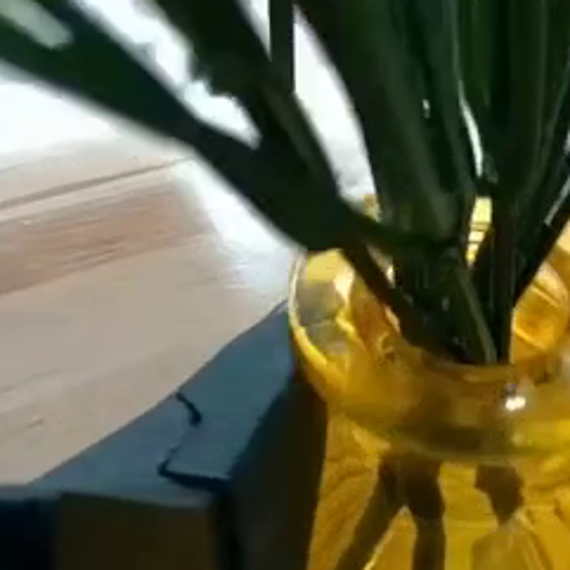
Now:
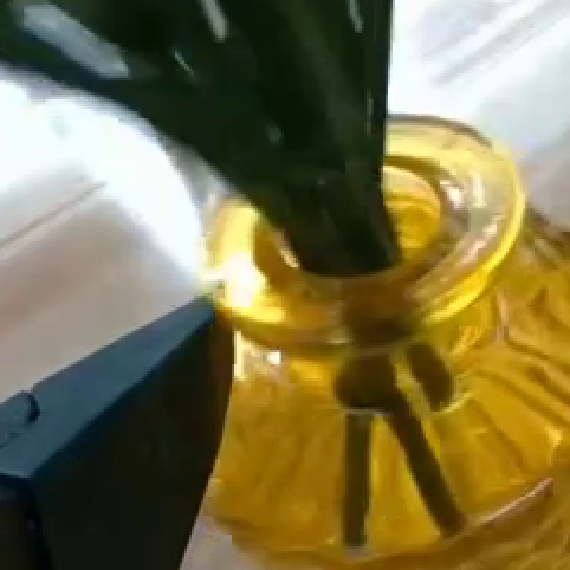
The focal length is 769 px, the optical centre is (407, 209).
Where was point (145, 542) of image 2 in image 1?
on the gripper
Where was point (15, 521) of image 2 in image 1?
on the gripper
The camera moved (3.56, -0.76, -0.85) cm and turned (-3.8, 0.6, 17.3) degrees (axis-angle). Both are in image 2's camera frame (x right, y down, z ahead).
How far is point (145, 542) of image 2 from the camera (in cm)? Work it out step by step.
Match in image 1: it moves with the camera, so can't triangulate
Estimated depth ≈ 8.2 cm
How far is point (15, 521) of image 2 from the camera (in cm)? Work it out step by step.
Match in image 1: it moves with the camera, so can't triangulate
Estimated depth ≈ 5.9 cm
